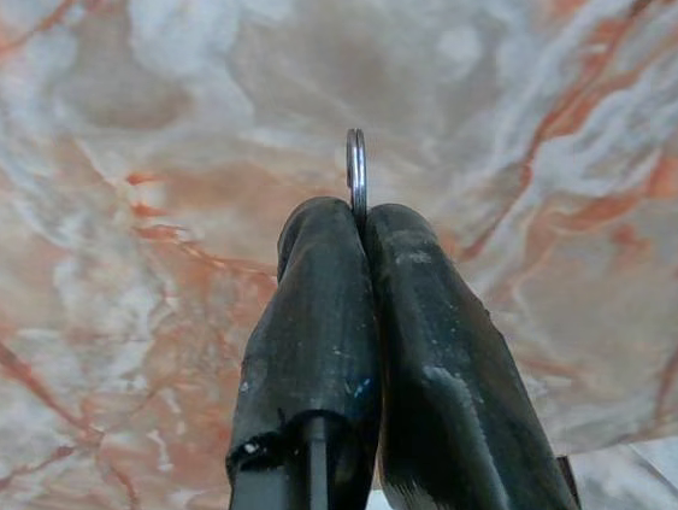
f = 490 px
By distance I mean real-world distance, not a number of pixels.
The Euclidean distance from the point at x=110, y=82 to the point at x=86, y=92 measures 0.015 metres.
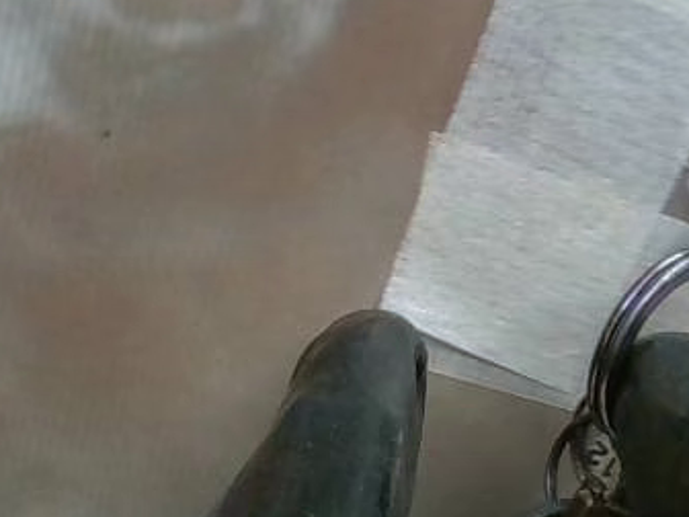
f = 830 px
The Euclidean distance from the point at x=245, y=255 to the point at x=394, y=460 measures 0.053 metres.
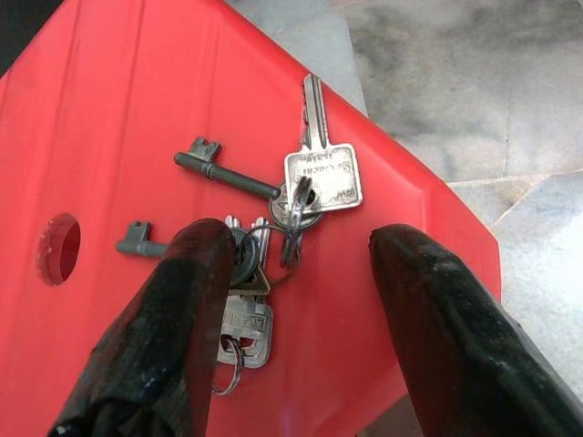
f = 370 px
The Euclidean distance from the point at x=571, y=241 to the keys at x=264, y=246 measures 0.516 metres.
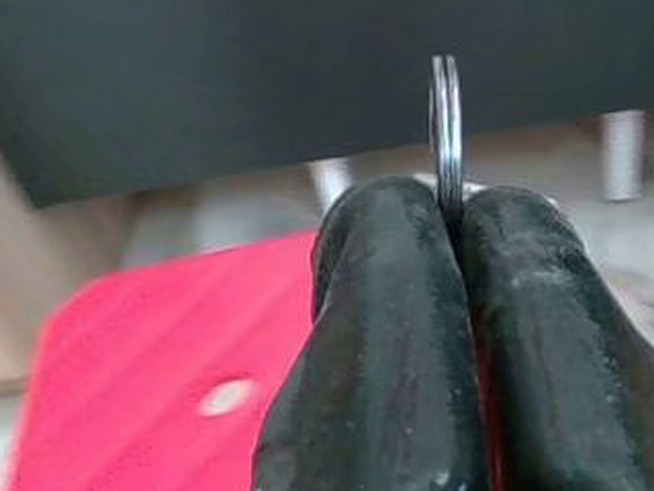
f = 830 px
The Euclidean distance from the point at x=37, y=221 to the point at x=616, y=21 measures 0.755 metres.
